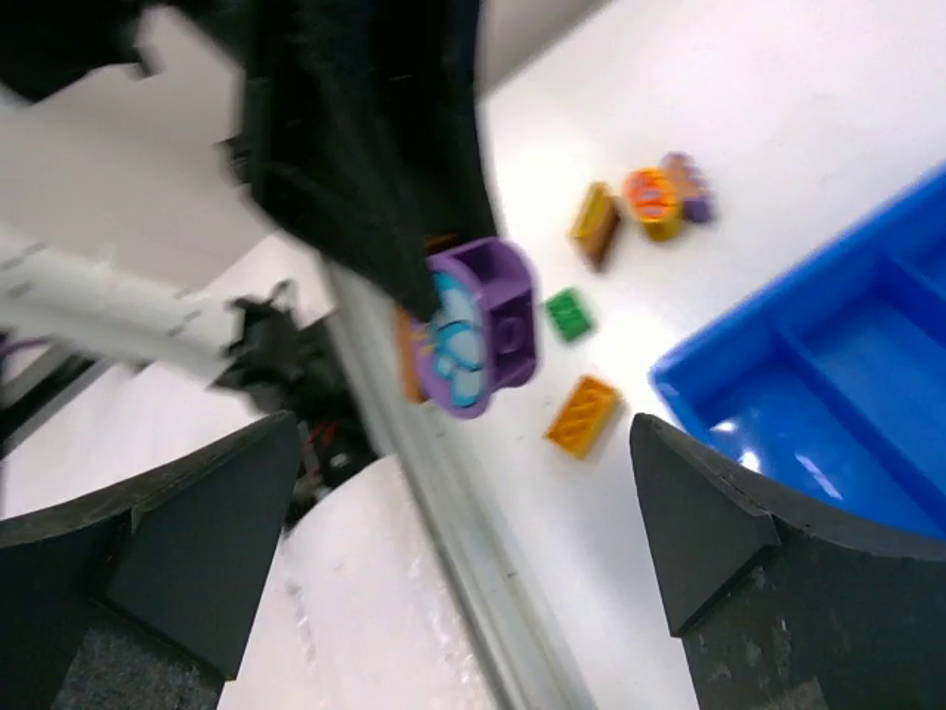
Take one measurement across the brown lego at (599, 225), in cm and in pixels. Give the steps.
True size: about 3.6 cm
Edge pixels: (577, 217), (615, 232)
Size in pixels = sqrt((615 - 577)^2 + (232 - 217)^2) = 41 px
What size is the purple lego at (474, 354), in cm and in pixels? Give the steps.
True size: about 6.3 cm
Edge pixels: (468, 244), (478, 416)
Size in pixels = sqrt((478 - 468)^2 + (416 - 244)^2) = 172 px
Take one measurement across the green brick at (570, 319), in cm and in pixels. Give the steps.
True size: about 4.4 cm
Edge pixels: (557, 293), (578, 335)
Size in pixels = sqrt((578 - 557)^2 + (335 - 293)^2) = 47 px
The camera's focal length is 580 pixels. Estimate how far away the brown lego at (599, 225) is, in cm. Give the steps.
Depth = focal length * true size / size in pixels = 580 * 3.6 / 41 = 50.9 cm
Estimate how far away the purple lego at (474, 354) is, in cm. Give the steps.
Depth = focal length * true size / size in pixels = 580 * 6.3 / 172 = 21.2 cm
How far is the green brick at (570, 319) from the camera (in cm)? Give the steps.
Depth = focal length * true size / size in pixels = 580 * 4.4 / 47 = 54.3 cm
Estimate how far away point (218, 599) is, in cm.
10.5
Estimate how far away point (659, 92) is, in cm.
59.1
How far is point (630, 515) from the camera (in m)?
0.44
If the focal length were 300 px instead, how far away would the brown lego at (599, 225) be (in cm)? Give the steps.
Depth = focal length * true size / size in pixels = 300 * 3.6 / 41 = 26.3 cm
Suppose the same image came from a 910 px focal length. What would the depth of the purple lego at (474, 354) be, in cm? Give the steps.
Depth = focal length * true size / size in pixels = 910 * 6.3 / 172 = 33.3 cm
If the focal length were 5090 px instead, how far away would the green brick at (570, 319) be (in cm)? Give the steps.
Depth = focal length * true size / size in pixels = 5090 * 4.4 / 47 = 476.5 cm
